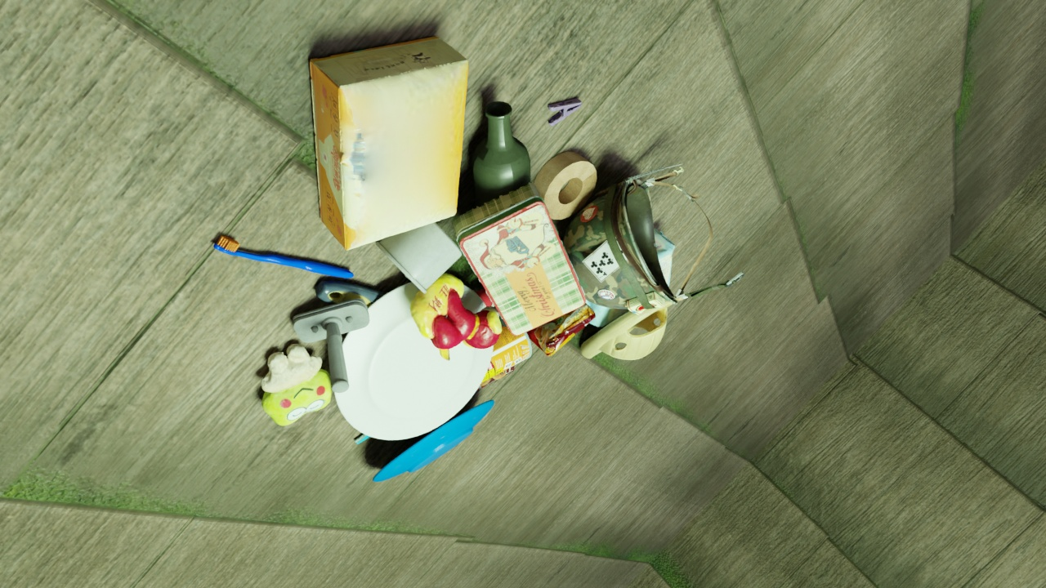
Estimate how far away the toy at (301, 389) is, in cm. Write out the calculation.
Endpoints: (262, 407), (328, 374)
Actual size ≈ 9.4 cm
Apparent size = √((328 − 262)² + (407 − 374)²) = 74 px
Focal length ≈ 750 px
Depth = focal length × actual size ÷ apparent size = 750 × 9.4 ÷ 74 = 95.3 cm
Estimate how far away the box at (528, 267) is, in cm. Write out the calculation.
Endpoints: (491, 201), (547, 322)
Actual size ≈ 16.9 cm
Apparent size = √((547 − 491)² + (322 − 201)²) = 133 px
Depth = focal length × actual size ÷ apparent size = 750 × 16.9 ÷ 133 = 95.3 cm
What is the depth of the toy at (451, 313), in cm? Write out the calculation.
Endpoints: (433, 283), (492, 347)
Actual size ≈ 11.2 cm
Apparent size = √((492 − 433)² + (347 − 283)²) = 87 px
Depth = focal length × actual size ÷ apparent size = 750 × 11.2 ÷ 87 = 96.6 cm
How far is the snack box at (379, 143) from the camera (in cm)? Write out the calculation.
Endpoints: (389, 44), (389, 237)
Actual size ≈ 20.2 cm
Apparent size = 237 − 44 = 193 px
Depth = focal length × actual size ÷ apparent size = 750 × 20.2 ÷ 193 = 78.5 cm
